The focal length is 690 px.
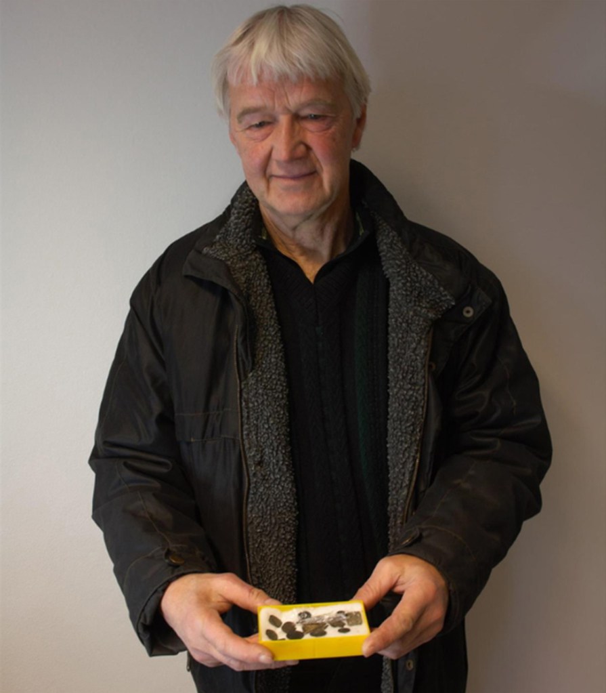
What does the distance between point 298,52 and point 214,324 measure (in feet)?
1.57

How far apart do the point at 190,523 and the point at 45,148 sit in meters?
0.83

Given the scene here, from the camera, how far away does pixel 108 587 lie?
5.20 feet

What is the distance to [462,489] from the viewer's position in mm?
1208

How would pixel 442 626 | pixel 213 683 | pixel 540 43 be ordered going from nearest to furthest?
pixel 442 626 < pixel 213 683 < pixel 540 43

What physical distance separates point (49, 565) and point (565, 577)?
49.0 inches

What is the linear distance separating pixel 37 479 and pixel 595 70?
5.07ft

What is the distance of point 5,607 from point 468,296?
4.01 feet

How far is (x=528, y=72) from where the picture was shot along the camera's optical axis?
154cm

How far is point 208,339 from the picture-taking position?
123cm

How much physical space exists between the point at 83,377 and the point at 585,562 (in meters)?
1.30

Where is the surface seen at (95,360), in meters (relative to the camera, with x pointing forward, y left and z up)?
(1.52, 0.45, -0.03)

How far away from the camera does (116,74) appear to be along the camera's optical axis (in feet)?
4.71

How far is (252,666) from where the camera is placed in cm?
92

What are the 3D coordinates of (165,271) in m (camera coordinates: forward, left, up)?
(1.30, 0.26, 0.14)

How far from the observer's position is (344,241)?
1346 millimetres

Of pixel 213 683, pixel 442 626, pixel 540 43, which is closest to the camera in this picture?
pixel 442 626

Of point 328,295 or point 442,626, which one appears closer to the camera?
point 442,626

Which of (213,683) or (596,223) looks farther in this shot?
(596,223)

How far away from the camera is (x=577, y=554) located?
1732mm

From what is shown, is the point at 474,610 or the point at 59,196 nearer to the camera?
the point at 59,196

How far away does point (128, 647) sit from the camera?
162 centimetres

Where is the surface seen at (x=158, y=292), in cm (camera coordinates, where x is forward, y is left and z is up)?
(128, 27, 10)
